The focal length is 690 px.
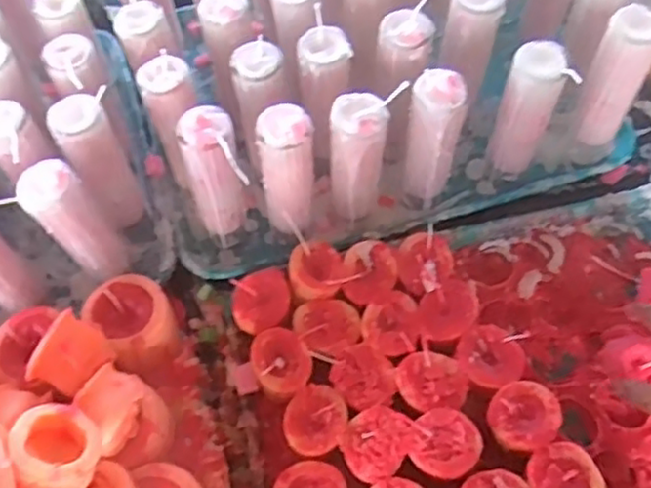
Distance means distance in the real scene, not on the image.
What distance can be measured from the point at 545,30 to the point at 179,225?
39.1cm

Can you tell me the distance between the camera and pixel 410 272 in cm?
57.8

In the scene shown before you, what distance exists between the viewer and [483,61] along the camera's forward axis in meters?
0.592

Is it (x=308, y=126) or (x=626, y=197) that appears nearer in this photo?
(x=308, y=126)

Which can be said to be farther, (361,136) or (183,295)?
(183,295)

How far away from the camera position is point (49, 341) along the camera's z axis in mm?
478

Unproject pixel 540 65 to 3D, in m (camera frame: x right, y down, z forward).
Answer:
(0.160, -0.133, 0.521)

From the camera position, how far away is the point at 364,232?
636 mm

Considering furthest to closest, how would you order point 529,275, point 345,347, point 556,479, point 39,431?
point 529,275, point 345,347, point 556,479, point 39,431

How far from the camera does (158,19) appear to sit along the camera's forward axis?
1.838 ft

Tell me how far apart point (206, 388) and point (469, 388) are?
0.219 metres

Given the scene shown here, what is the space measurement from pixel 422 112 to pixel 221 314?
0.252 m

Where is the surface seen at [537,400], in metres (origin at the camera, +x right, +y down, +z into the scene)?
(0.158, 0.117, 0.523)

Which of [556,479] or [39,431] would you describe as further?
[556,479]

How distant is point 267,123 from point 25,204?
0.182 meters

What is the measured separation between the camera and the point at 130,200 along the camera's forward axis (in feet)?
1.981

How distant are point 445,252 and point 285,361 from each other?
0.536 feet

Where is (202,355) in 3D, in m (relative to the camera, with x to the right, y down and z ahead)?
(-0.108, 0.098, 0.597)

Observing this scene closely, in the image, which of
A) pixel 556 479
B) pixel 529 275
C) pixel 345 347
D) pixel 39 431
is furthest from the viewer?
pixel 529 275

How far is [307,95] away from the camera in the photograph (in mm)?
554

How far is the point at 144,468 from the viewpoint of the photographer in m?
0.486

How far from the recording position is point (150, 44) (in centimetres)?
55.5

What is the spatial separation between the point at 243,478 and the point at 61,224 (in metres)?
0.244
